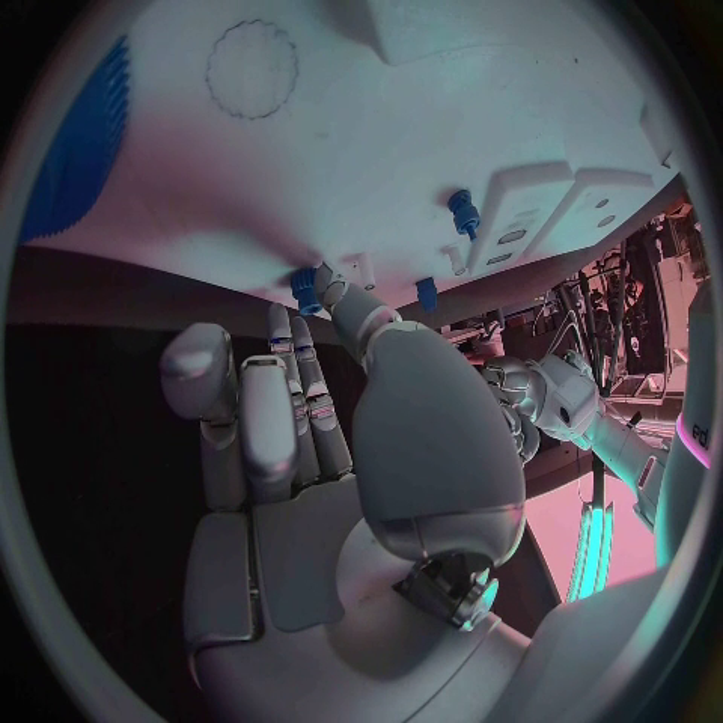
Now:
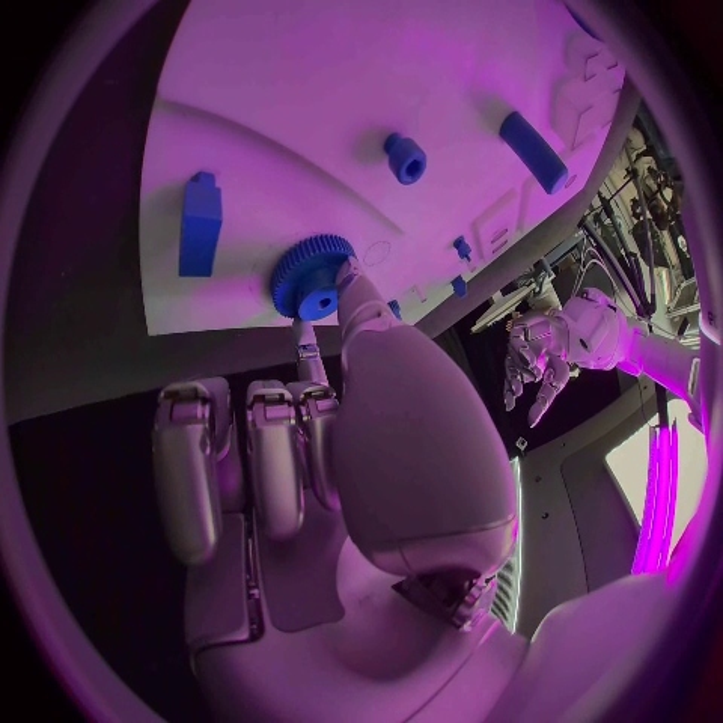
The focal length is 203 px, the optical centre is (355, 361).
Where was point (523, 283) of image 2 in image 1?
[472, 325]
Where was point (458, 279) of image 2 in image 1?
[427, 284]
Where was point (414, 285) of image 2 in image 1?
[360, 253]
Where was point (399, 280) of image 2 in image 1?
[331, 222]
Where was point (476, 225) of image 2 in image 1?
[501, 184]
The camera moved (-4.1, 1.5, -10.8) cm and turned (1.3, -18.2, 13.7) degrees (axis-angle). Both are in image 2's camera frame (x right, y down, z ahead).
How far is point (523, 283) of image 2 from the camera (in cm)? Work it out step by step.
Match in image 1: (472, 325)
Lens distortion: too large to triangulate
Depth by eye: about 116.2 cm
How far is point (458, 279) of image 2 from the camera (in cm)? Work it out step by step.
Match in image 1: (427, 284)
Lens distortion: too large to triangulate
Depth by eye: about 26.9 cm
